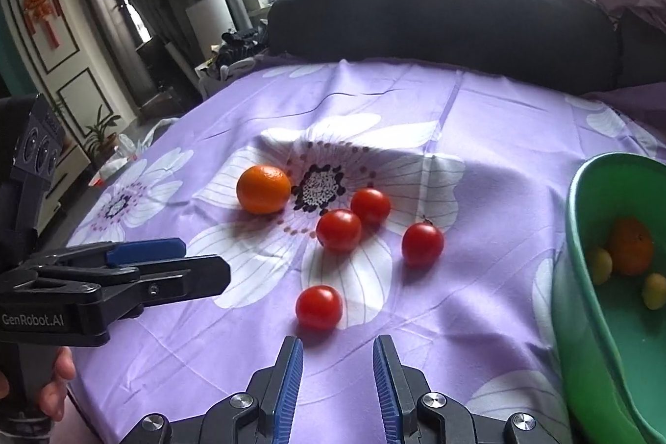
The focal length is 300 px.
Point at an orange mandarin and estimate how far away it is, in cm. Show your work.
Pixel: (264, 188)
Edges: (263, 164), (263, 215)
Apparent size = 215 − 164 = 51 px
Physical size ≈ 4.3 cm
Distance = focal length × physical size / apparent size = 300 × 4.3 / 51 = 25.3 cm
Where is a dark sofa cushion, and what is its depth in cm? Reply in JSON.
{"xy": [440, 18], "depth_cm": 38.2}
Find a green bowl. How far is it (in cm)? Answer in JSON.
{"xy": [587, 322], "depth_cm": 8.2}
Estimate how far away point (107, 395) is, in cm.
14.2
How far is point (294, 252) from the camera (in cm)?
22.6
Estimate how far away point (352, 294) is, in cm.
19.3
